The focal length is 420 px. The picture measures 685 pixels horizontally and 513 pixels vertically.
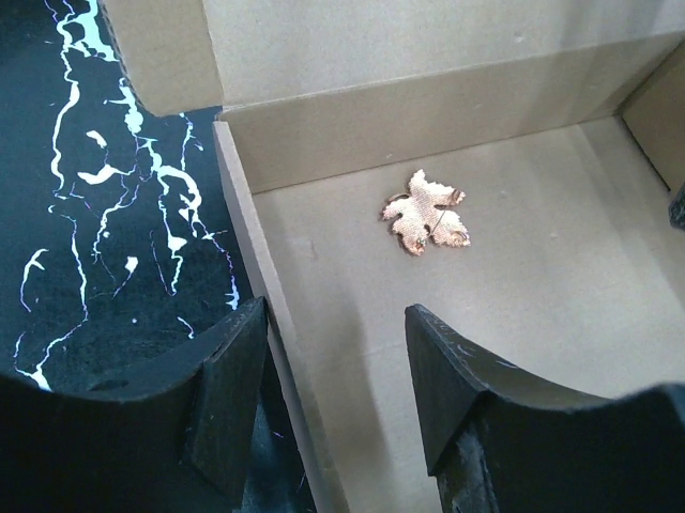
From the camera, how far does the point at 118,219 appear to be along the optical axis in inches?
7.49

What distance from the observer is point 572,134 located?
258 millimetres

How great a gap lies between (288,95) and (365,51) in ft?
0.109

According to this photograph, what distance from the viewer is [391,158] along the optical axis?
0.714 feet

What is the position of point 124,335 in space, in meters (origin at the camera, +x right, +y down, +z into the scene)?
(-0.092, 0.031, 0.174)

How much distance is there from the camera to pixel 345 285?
199 mm

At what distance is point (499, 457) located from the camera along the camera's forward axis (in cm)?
6.4

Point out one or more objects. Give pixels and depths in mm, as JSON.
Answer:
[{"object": "small dried leaf", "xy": [426, 214], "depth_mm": 216}]

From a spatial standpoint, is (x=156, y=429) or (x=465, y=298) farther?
(x=465, y=298)

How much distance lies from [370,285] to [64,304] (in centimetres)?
13.3

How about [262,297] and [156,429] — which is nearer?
[156,429]

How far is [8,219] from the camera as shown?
0.180m

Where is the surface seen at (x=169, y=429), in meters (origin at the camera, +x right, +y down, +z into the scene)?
(-0.027, 0.026, 0.065)

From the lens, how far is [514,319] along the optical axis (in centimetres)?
21.2

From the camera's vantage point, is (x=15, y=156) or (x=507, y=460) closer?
(x=507, y=460)

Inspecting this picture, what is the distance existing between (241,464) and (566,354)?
17.7 centimetres

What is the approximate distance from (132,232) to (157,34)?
0.322 ft

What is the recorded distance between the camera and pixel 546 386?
72 millimetres
